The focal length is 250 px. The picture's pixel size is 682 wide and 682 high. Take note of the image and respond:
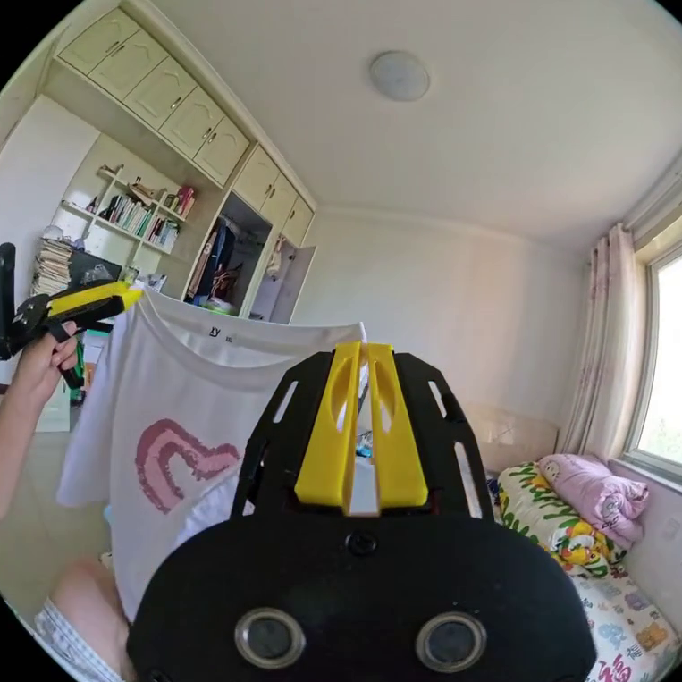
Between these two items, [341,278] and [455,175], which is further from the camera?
[341,278]

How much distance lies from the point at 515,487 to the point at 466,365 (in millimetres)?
2610

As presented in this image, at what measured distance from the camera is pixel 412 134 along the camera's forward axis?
3370 millimetres

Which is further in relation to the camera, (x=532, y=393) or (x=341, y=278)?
(x=341, y=278)

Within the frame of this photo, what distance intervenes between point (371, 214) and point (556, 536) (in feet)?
22.251

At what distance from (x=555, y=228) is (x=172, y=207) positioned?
25.305ft

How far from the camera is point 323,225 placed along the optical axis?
6.189 m

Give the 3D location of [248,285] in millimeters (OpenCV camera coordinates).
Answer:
(-2045, -1210, 5320)

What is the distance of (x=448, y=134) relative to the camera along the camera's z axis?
306.6cm

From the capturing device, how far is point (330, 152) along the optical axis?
14.589ft

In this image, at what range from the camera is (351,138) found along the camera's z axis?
3902 millimetres

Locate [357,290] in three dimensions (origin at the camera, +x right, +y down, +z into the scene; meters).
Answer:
(0.364, -1.122, 5.593)

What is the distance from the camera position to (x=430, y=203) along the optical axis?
4.873 metres

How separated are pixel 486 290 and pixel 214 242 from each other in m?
5.552

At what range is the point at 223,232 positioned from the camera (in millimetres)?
4641

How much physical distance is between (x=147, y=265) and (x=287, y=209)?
10.977 ft

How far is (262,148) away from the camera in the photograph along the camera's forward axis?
4.337 m

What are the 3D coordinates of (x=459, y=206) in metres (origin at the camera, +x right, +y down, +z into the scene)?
(2.441, -2.902, 4.562)

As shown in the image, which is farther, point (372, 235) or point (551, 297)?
point (372, 235)

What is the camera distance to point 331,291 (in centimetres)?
581.5

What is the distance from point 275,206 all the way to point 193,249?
212.8 cm
